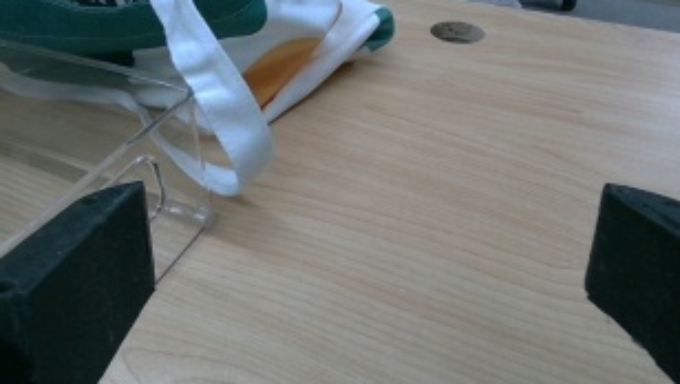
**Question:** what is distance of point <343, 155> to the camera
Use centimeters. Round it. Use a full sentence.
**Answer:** From the viewpoint of this photo, point <343, 155> is 31 centimeters away.

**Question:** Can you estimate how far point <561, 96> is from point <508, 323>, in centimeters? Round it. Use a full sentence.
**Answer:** The 3D distance between point <508, 323> and point <561, 96> comes to 22 centimeters.

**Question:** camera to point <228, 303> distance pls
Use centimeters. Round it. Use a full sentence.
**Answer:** The camera is separated from point <228, 303> by 22 centimeters.

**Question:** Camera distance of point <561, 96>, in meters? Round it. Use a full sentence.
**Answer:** The camera is separated from point <561, 96> by 0.36 meters.

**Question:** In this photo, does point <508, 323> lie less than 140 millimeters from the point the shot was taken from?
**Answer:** No

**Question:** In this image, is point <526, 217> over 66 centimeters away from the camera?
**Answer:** No

